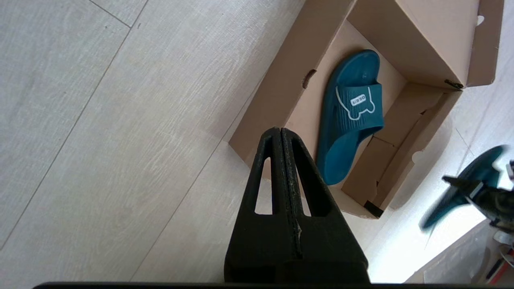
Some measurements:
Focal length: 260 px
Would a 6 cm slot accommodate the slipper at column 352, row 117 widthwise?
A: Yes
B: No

B

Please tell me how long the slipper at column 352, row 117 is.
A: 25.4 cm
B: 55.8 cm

A

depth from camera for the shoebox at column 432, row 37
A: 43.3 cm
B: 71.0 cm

A

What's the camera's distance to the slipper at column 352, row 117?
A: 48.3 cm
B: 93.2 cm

A

